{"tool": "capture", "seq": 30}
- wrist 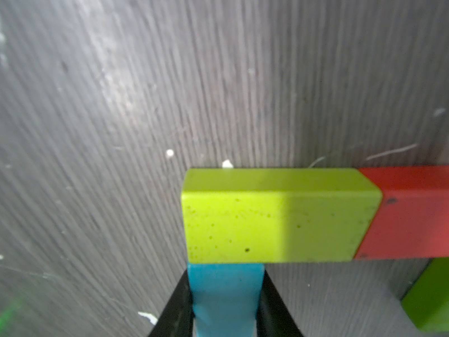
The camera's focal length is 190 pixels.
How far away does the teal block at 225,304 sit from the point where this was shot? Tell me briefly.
3.1 inches, roughly.
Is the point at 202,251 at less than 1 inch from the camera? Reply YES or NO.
NO.
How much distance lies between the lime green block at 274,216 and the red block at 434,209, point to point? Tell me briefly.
The distance is about 1.9 inches.
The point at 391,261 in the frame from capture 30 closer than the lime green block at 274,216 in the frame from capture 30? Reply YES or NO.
NO.
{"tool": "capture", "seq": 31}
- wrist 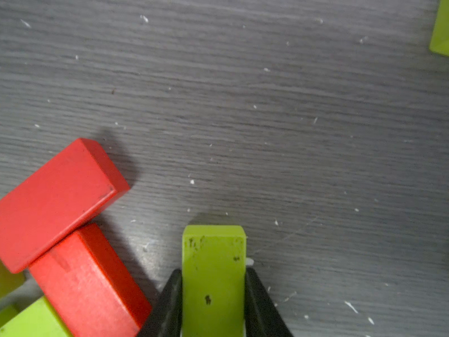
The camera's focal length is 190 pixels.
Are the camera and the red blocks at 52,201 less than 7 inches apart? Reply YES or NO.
YES.
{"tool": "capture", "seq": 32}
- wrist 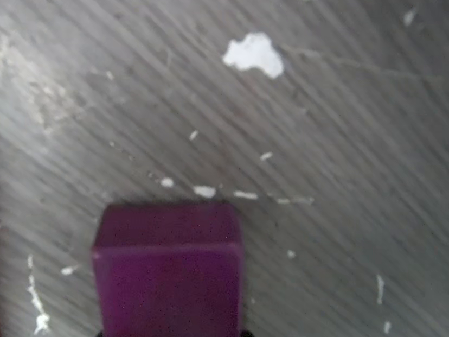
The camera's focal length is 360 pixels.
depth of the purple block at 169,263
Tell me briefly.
It's 2.7 inches away.
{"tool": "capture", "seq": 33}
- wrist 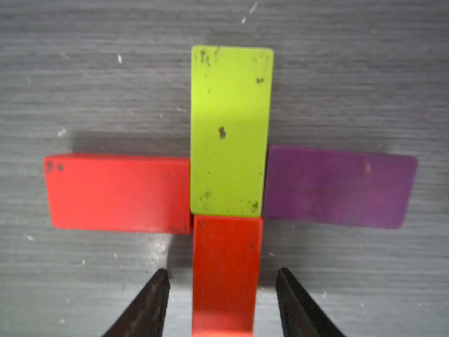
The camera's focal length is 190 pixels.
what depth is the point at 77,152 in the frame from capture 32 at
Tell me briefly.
2.7 inches or so.
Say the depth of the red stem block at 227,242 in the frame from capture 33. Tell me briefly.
Approximately 3.0 inches.
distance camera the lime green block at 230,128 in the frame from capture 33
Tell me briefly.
Somewhere near 2.7 inches.
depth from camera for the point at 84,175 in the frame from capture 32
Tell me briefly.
Somewhere near 2.8 inches.
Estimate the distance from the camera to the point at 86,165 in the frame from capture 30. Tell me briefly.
Its depth is about 2.6 inches.
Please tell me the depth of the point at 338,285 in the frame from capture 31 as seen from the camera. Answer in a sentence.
The point at 338,285 in the frame from capture 31 sits about 4.0 inches away.
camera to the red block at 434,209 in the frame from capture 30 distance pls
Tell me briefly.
Somewhere near 2.2 inches.
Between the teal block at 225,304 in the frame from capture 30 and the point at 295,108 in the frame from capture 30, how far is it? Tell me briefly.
I get 3.0 inches.
